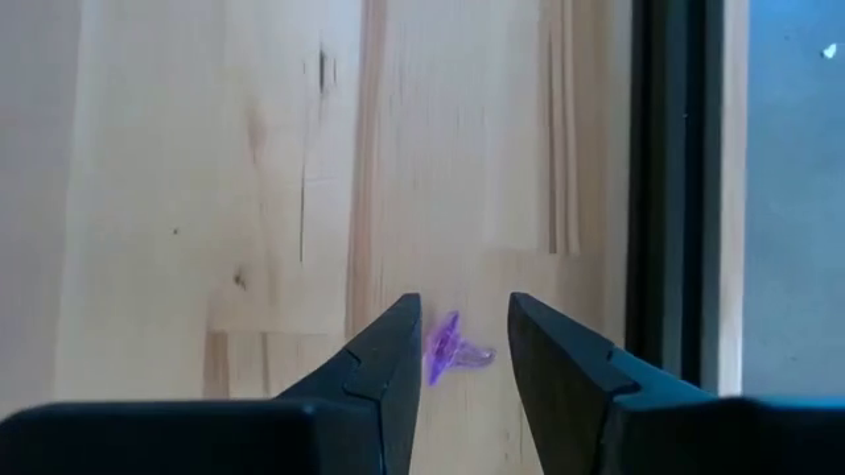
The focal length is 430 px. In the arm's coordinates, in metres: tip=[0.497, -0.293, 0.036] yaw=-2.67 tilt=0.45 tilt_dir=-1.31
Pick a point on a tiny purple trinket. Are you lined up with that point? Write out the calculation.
Tiny purple trinket: at (449, 354)
Where the gripper would land: (451, 301)
Error right in the picture ≈ -0.001 m
Error up in the picture ≈ -0.017 m
Picture right, in the arm's axes = (cos(yaw), sin(yaw)) = (cos(-2.67), sin(-2.67)) = (-0.891, -0.454)
Picture up, in the arm's axes = (-sin(yaw), cos(yaw)) = (0.454, -0.891)
Move = error right * picture right + error up * picture up = -0.001 * (-0.891, -0.454) + (-0.017) * (0.454, -0.891) = (-0.007, 0.016) m
Goal = tip + move = (0.497, -0.293) + (-0.007, 0.016) = (0.490, -0.277) m
Distance to move = sqrt((-0.007)^2 + 0.016^2) = 0.017 m
Lined up (within 0.02 m)? 0.017 < 0.02, so yes
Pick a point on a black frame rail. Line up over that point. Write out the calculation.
Black frame rail: at (674, 185)
Where the gripper would land: (451, 301)
Error right in the picture ≈ 0.073 m
Error up in the picture ≈ 0.040 m
Picture right, in the arm's axes = (cos(yaw), sin(yaw)) = (cos(-2.67), sin(-2.67)) = (-0.891, -0.454)
Picture up, in the arm's axes = (-sin(yaw), cos(yaw)) = (0.454, -0.891)
Move = error right * picture right + error up * picture up = 0.073 * (-0.891, -0.454) + 0.040 * (0.454, -0.891) = (-0.047, -0.069) m
Goal = tip + move = (0.497, -0.293) + (-0.047, -0.069) = (0.450, -0.362) m
Distance to move = sqrt((-0.047)^2 + (-0.069)^2) = 0.083 m
Lined up already (within 0.02 m)? 0.083 >= 0.02, so no
